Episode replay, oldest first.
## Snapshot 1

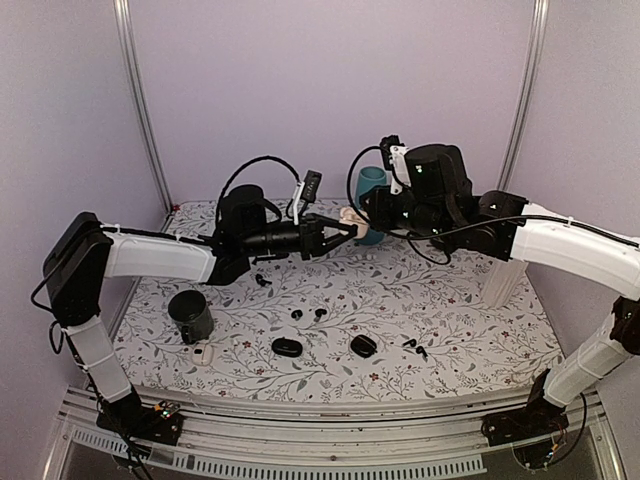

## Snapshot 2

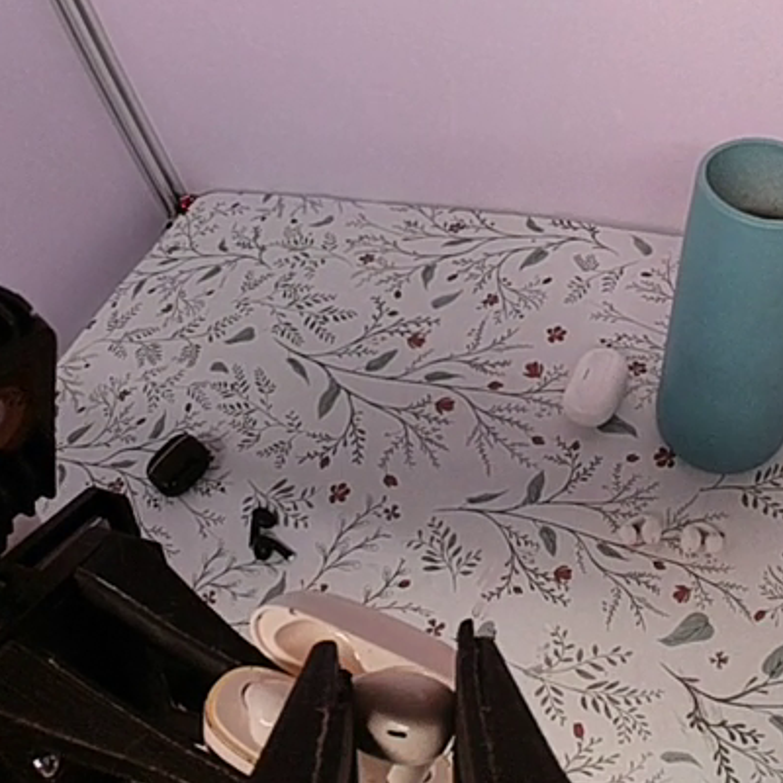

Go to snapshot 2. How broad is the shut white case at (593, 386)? approx. 0.043m
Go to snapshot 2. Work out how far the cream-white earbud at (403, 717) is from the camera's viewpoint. approx. 0.076m
